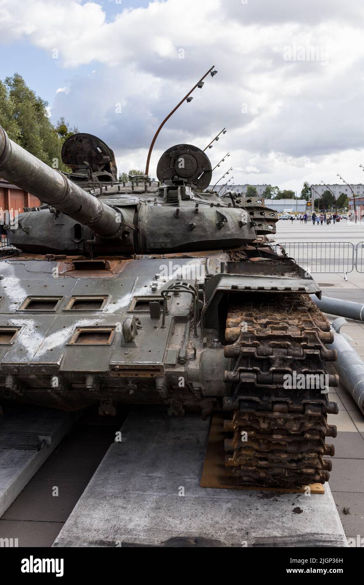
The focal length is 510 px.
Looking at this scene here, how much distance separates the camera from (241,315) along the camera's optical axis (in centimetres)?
522

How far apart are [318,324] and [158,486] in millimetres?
2578

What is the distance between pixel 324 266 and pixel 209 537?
754 inches

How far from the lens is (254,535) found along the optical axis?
4871mm

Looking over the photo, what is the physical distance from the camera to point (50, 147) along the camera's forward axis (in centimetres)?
3747

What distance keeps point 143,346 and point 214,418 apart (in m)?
2.45

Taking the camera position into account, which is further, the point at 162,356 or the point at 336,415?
the point at 336,415

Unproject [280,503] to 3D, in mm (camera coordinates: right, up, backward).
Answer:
(1036, -2224, -5367)

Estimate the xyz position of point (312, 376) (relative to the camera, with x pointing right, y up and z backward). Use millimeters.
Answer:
(1199, -768, -4656)

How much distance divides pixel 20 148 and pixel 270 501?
4284 millimetres

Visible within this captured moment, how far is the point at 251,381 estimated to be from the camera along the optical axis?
4.63 m

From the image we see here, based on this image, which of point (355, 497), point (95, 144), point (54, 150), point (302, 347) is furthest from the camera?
point (54, 150)

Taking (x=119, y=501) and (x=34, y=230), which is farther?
(x=34, y=230)

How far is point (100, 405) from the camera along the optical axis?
20.0 feet

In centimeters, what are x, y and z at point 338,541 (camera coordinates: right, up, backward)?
(147, -234, -480)

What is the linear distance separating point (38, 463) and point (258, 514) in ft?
9.22

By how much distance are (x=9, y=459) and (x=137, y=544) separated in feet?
7.30

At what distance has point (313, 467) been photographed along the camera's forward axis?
514cm

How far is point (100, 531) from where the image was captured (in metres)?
4.98

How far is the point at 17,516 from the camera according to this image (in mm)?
5496

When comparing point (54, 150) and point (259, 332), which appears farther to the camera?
point (54, 150)

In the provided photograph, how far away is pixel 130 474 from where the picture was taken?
5.96 metres

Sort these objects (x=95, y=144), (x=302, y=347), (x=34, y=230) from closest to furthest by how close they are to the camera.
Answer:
(x=302, y=347), (x=34, y=230), (x=95, y=144)
